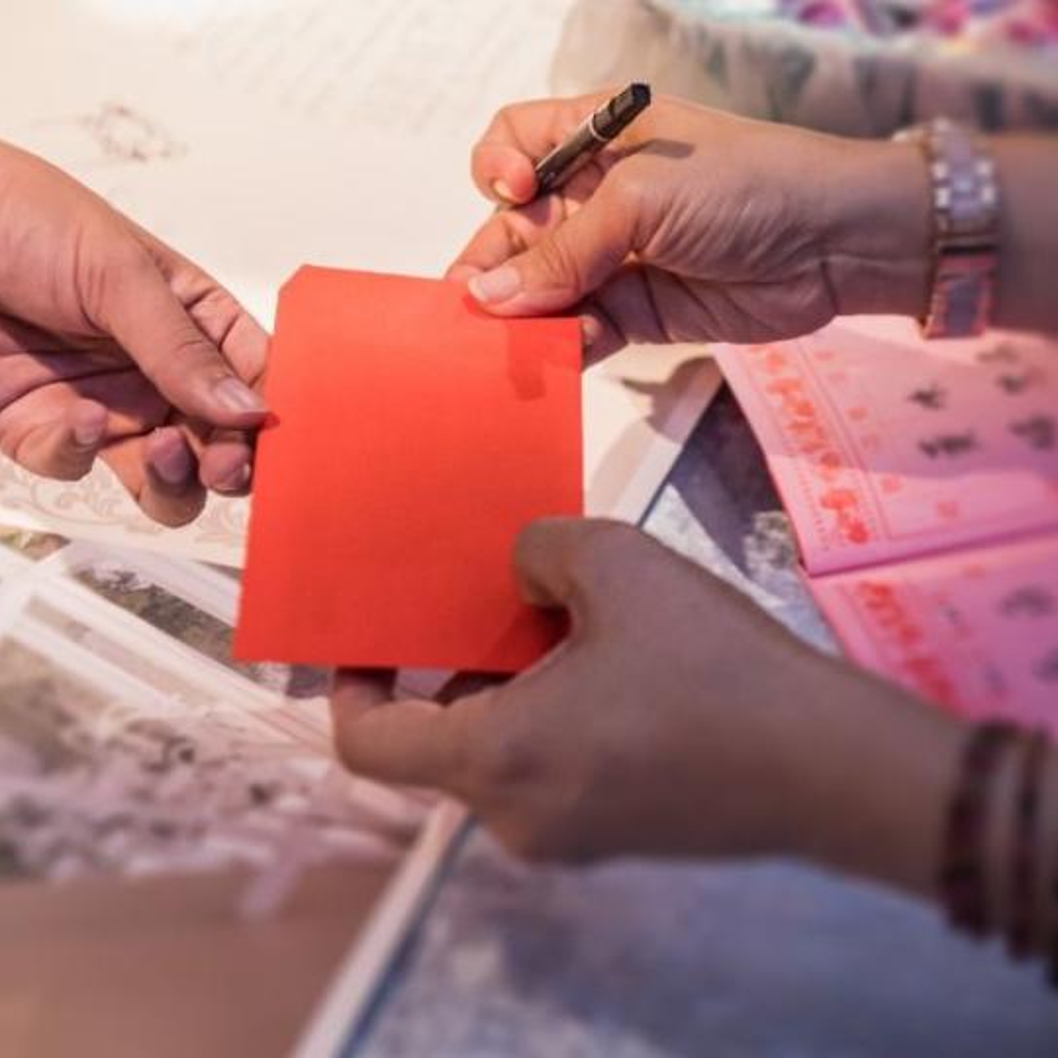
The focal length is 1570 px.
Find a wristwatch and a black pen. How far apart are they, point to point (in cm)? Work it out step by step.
Wristwatch: pixel (959, 228), depth ≈ 41.5 cm
Black pen: pixel (590, 138), depth ≈ 44.3 cm
Gap across the image ≈ 9.9 cm
Depth gap = 44.3 - 41.5 = 2.8 cm
Distance = √(gap across the image² + depth gap²) = √(9.9² + 2.8²) = 10.3 cm
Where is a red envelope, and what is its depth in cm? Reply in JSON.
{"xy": [404, 475], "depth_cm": 41.7}
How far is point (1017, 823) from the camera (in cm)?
32.1
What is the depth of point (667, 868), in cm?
37.8
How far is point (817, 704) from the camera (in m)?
0.351
